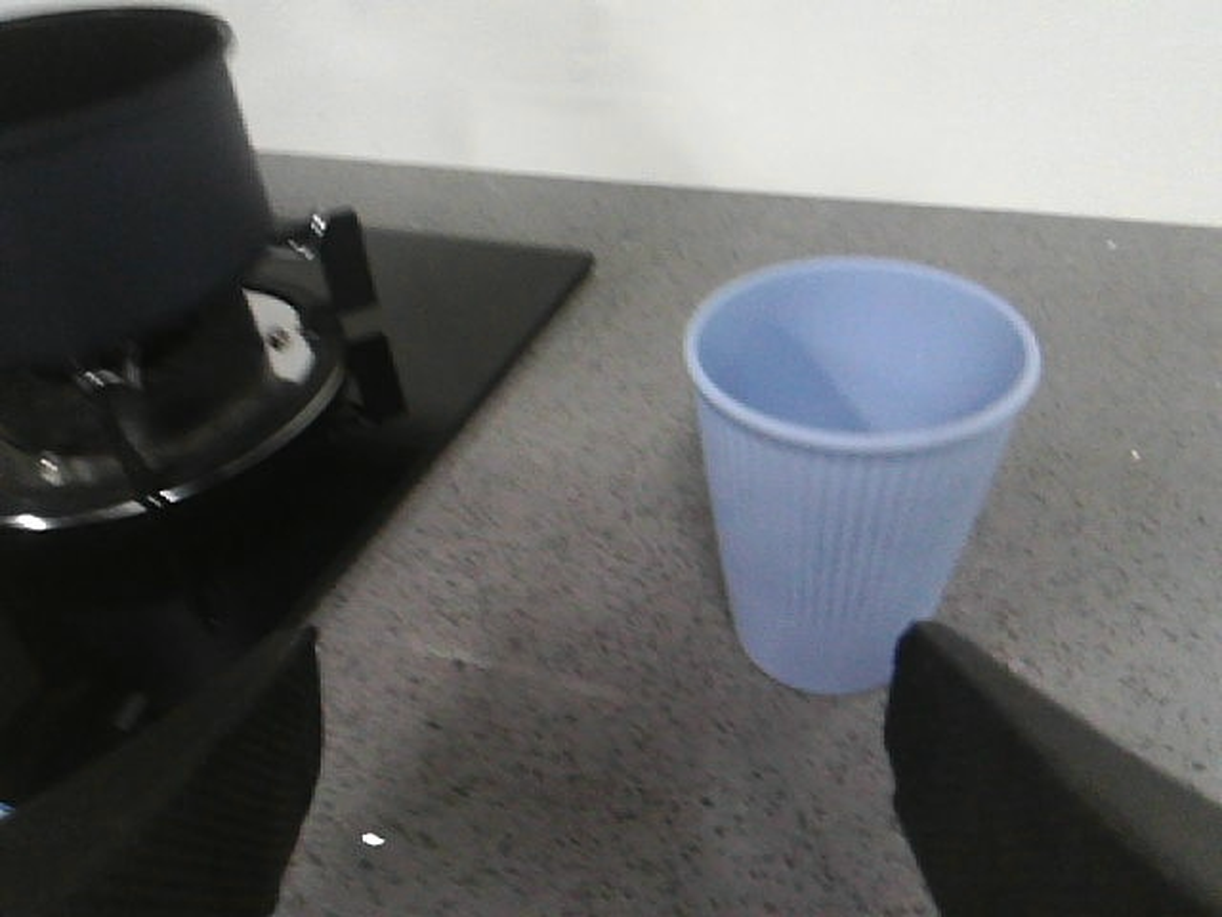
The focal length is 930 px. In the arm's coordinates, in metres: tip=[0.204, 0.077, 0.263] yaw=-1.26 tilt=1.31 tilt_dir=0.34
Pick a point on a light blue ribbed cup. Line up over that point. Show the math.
Light blue ribbed cup: pixel (863, 383)
Where the gripper would land: below the picture
Offset right in the picture ≈ 0.067 m
Offset up in the picture ≈ 0.156 m
Picture right, in the arm's axes = (cos(yaw), sin(yaw)) = (cos(-1.26), sin(-1.26)) = (0.306, -0.952)
Picture up, in the arm's axes = (-sin(yaw), cos(yaw)) = (0.952, 0.306)
Move = offset right × picture right + offset up × picture up = 0.067 × (0.306, -0.952) + 0.156 × (0.952, 0.306) = (0.169, -0.016) m
Goal = tip + move = (0.204, 0.077) + (0.169, -0.016) = (0.373, 0.061) m
Distance to move = √(0.169² + (-0.016)²) = 0.170 m
Already lined up (within 0.02 m)? 0.170 ≥ 0.02, so no
